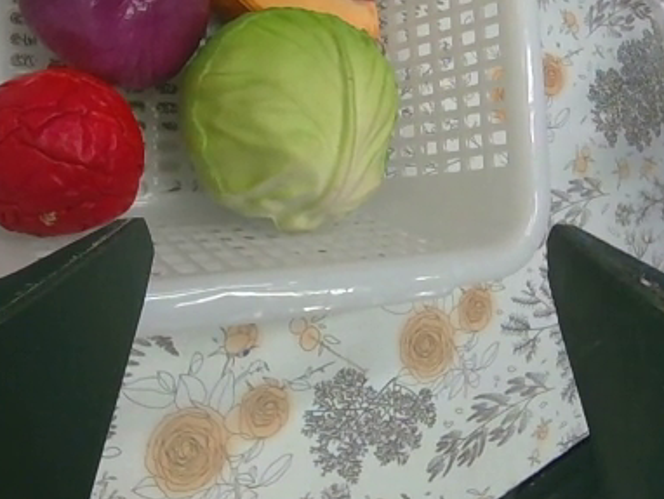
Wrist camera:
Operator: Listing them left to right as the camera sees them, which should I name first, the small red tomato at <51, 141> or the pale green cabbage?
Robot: The small red tomato.
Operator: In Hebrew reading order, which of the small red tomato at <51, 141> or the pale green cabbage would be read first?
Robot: The pale green cabbage.
